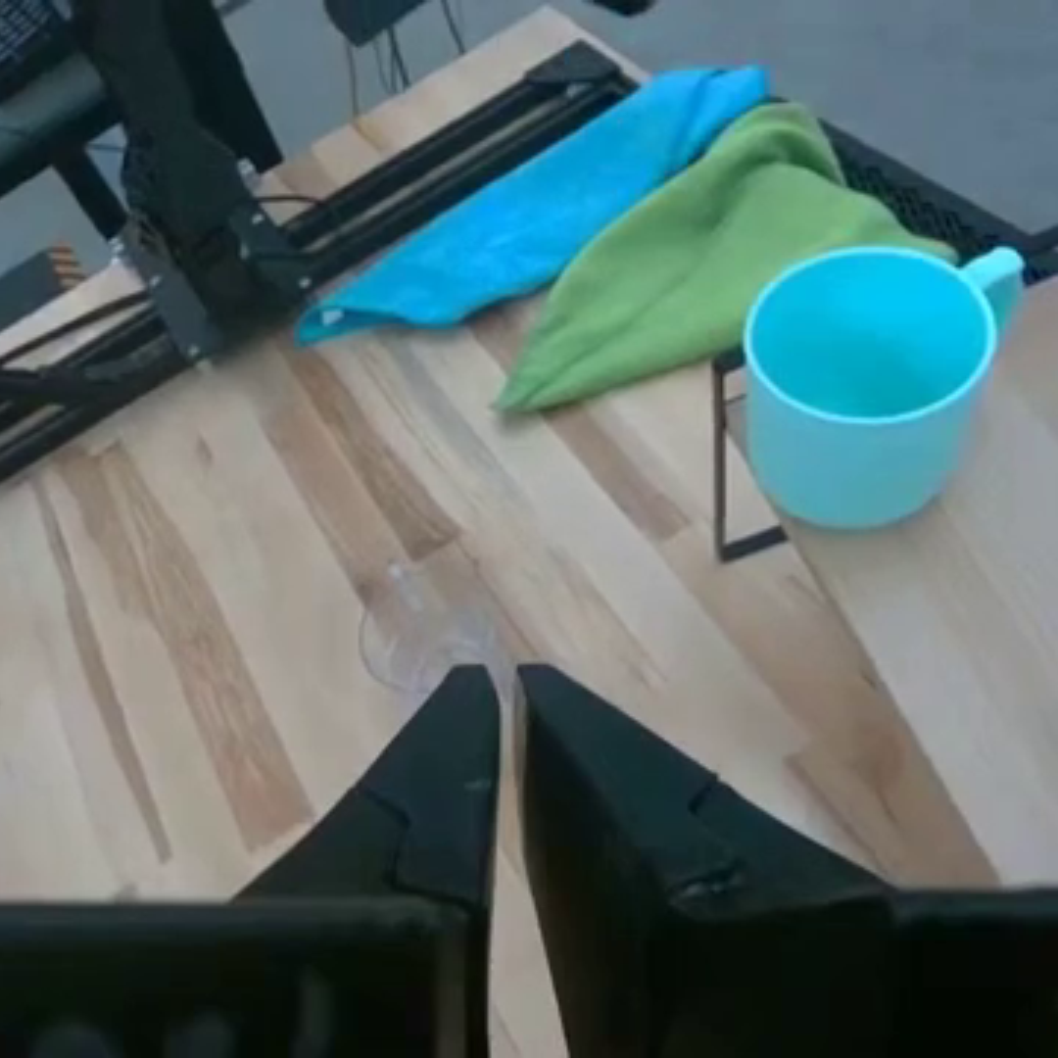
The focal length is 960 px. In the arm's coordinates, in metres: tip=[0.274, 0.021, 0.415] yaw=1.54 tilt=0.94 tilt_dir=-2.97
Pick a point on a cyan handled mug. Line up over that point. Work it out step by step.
Cyan handled mug: at (880, 321)
Spot straight below the gripper: (667, 1030)
Error right in the picture: about 0.127 m
Error up in the picture: about 0.242 m
Picture right, in the arm's axes = (cos(yaw), sin(yaw)) = (cos(1.54), sin(1.54)) = (0.031, 1.000)
Picture up, in the arm's axes = (-sin(yaw), cos(yaw)) = (-1.000, 0.031)
Move = error right * picture right + error up * picture up = 0.127 * (0.031, 1.000) + 0.242 * (-1.000, 0.031) = (-0.238, 0.135) m
Target = tip + move = (0.274, 0.021) + (-0.238, 0.135) = (0.036, 0.156) m
Distance to move = sqrt((-0.238)^2 + 0.135^2) = 0.274 m
Lined up already (within 0.02 m)? 0.274 >= 0.02, so no
